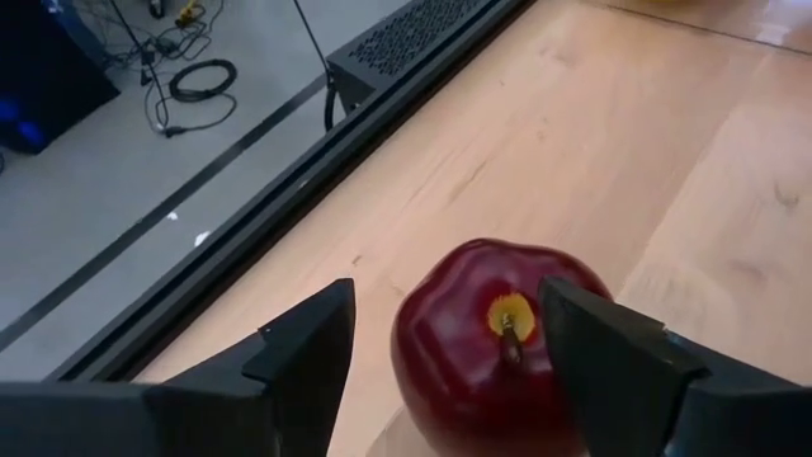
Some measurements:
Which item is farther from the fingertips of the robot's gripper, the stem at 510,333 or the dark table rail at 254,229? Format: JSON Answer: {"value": "dark table rail"}
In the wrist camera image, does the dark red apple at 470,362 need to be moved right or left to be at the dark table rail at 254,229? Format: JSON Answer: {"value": "left"}
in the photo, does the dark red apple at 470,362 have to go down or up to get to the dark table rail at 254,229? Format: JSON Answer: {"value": "up"}
